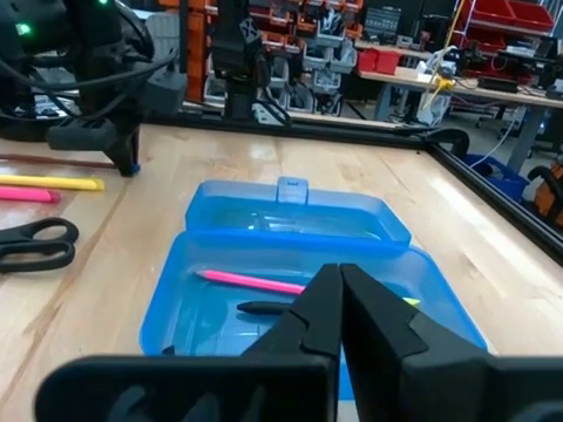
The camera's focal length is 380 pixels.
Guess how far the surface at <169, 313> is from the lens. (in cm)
27.7
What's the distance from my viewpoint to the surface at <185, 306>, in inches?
11.4
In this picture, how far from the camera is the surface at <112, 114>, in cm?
40.4
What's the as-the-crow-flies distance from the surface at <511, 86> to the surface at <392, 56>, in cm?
94.9
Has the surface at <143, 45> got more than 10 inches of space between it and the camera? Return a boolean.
True
